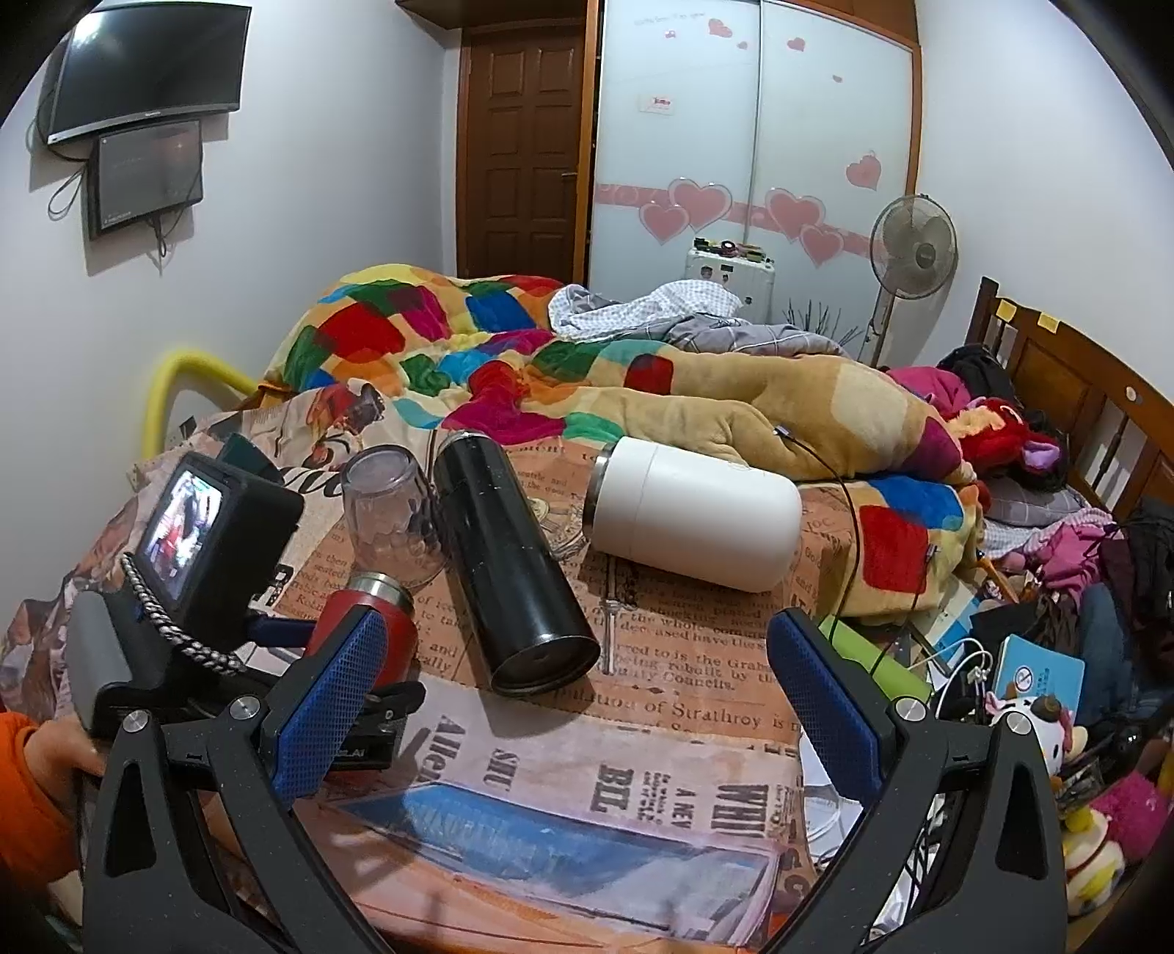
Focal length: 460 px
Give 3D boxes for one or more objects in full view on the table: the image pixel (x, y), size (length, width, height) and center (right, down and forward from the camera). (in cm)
- black cylindrical tumbler: [533, 634]; [18.9, 5.8, 6.4]; [-6.0, 5.2, 29.3] cm
- white cylindrical container: [712, 519]; [13.7, 5.1, 8.5]; [6.8, 3.8, 30.0] cm

